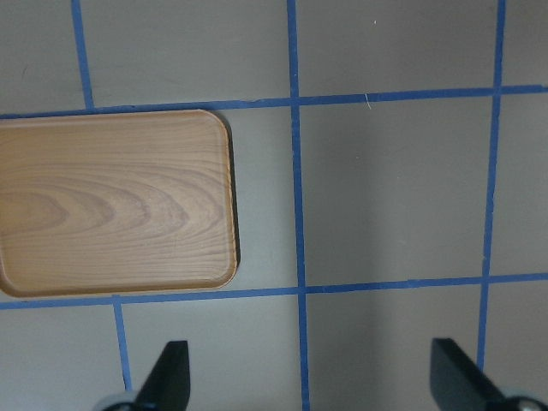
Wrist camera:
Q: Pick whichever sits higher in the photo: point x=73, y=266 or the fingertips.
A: Point x=73, y=266.
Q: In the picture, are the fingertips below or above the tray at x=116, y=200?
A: Below.
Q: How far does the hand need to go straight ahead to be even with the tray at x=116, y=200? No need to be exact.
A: Approximately 13 in.
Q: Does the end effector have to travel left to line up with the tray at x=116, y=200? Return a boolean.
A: True
